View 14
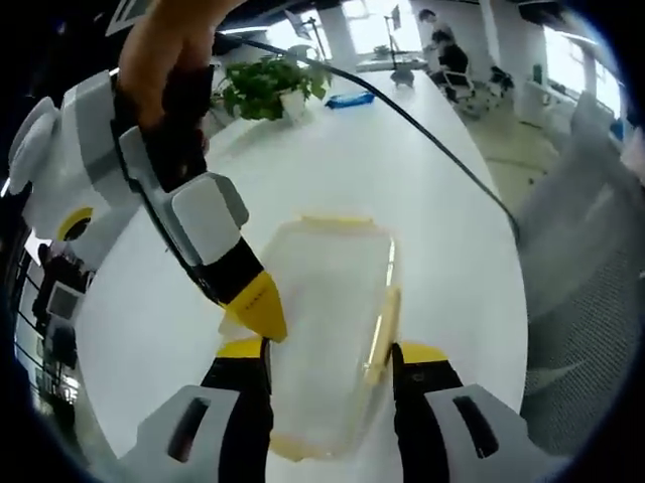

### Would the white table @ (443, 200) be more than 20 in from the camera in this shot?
no

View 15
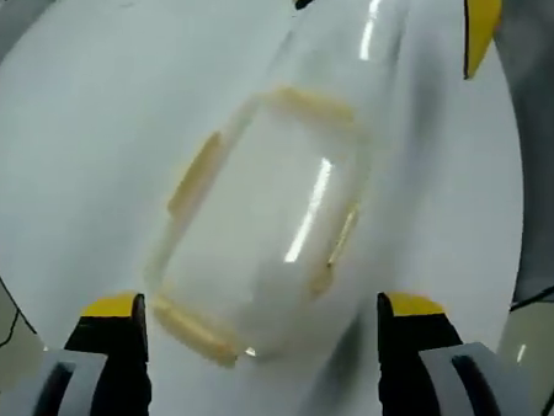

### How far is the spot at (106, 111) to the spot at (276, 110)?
7.1 in

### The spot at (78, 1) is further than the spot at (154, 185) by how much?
6.6 in

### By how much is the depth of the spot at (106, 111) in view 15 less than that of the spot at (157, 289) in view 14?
2.9 in

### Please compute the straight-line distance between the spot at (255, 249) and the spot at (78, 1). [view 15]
29.7 in

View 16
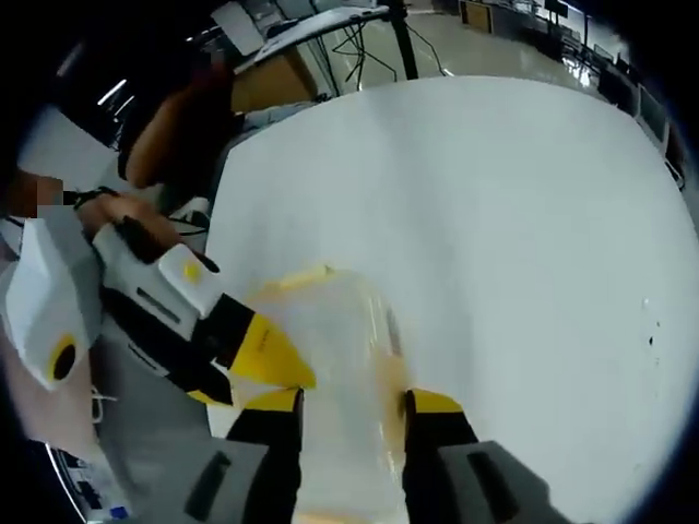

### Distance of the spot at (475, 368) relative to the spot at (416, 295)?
3.2 in

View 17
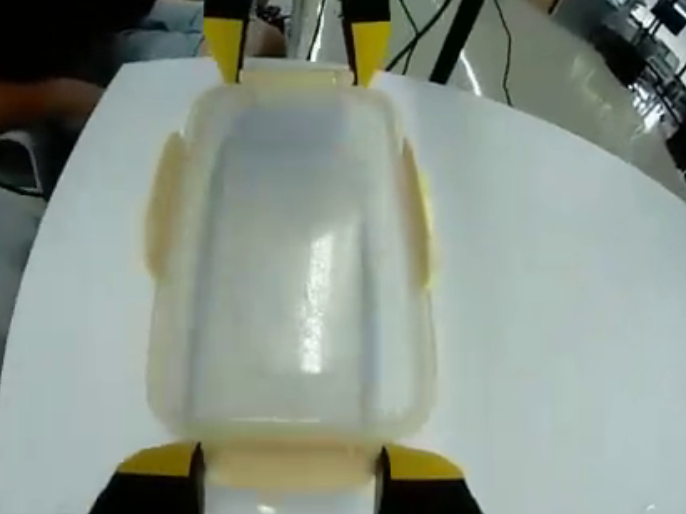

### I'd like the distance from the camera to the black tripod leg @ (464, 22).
18.7 in

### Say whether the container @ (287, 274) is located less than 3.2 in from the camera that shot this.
no

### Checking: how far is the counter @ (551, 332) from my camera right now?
9.5 in

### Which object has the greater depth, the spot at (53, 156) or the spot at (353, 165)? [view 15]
the spot at (53, 156)

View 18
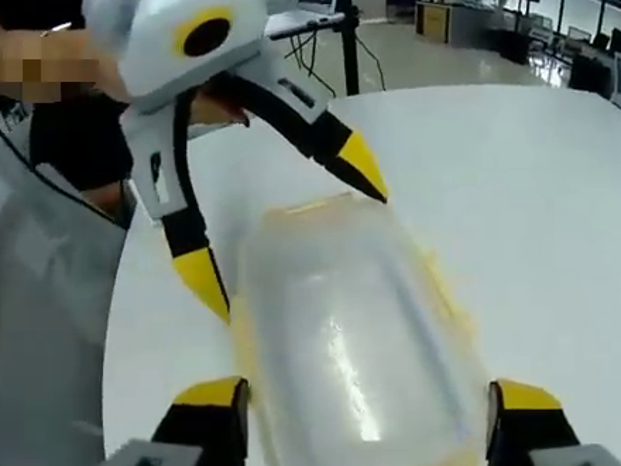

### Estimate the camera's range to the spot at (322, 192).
12.8 in

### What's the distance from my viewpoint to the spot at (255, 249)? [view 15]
6.7 in

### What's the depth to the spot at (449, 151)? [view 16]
8.6 in

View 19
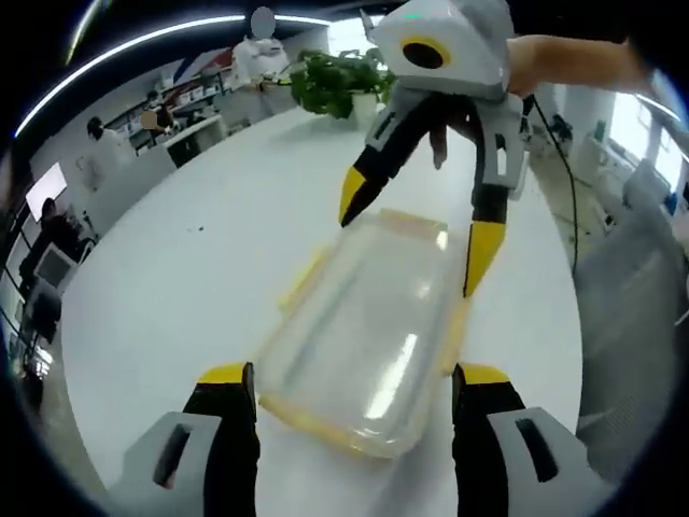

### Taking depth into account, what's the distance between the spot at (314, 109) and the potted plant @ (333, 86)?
5.0 in

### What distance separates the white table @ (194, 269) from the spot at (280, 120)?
36.9 in

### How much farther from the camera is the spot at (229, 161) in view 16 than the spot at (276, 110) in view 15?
6.3 in

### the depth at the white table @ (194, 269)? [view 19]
10.8 in

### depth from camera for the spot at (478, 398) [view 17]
8.2 in

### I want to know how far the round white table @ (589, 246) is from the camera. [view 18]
8.1 in

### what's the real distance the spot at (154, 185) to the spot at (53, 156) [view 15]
6.2 in

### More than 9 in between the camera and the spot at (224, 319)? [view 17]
no

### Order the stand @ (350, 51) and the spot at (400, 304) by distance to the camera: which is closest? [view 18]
the spot at (400, 304)

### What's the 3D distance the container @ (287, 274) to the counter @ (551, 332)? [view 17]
8.3 in

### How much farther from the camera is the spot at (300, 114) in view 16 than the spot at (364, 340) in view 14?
6.1 in

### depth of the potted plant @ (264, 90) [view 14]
19.7 in

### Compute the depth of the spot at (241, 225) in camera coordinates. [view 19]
13.0 in

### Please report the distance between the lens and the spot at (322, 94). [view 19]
21.4 in

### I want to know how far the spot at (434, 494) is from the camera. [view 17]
2.9 in

